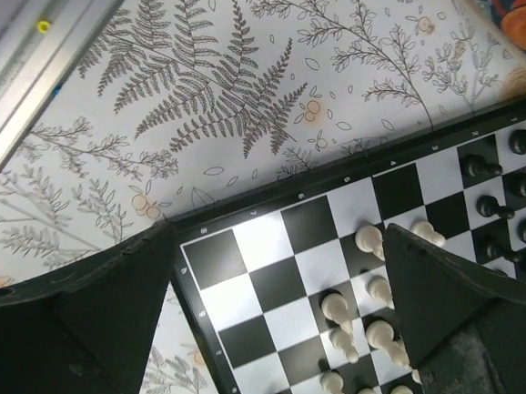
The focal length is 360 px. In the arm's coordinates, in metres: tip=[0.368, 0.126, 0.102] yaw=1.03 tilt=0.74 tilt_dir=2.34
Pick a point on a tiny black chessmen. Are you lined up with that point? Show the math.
Tiny black chessmen: pixel (485, 168)
Spot straight below the gripper: (252, 198)
Gap right in the image: about 0.152 m
Gap up in the image: about 0.018 m
Image right, in the arm's axes = (cos(yaw), sin(yaw)) = (cos(1.03), sin(1.03)) = (0.515, 0.857)
Image up, in the arm's axes = (-sin(yaw), cos(yaw)) = (-0.857, 0.515)
Move = gap right * image right + gap up * image up = 0.152 * (0.515, 0.857) + 0.018 * (-0.857, 0.515) = (0.063, 0.140) m
New position = tip + move = (0.368, 0.126) + (0.063, 0.140) = (0.431, 0.266) m
Distance to move = sqrt(0.063^2 + 0.140^2) = 0.154 m
Lined up (within 0.02 m)? 0.154 >= 0.02, so no
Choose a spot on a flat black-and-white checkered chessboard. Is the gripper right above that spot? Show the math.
Flat black-and-white checkered chessboard: pixel (262, 273)
Spot straight below the gripper: (252, 198)
Gap right in the image: about 0.007 m
Gap up in the image: about -0.050 m
Image right, in the arm's axes = (cos(yaw), sin(yaw)) = (cos(1.03), sin(1.03)) = (0.515, 0.857)
Image up, in the arm's axes = (-sin(yaw), cos(yaw)) = (-0.857, 0.515)
Move = gap right * image right + gap up * image up = 0.007 * (0.515, 0.857) + (-0.050) * (-0.857, 0.515) = (0.046, -0.020) m
New position = tip + move = (0.368, 0.126) + (0.046, -0.020) = (0.414, 0.106) m
Distance to move = sqrt(0.046^2 + (-0.020)^2) = 0.050 m
Lined up (within 0.02 m)? 0.050 >= 0.02, so no
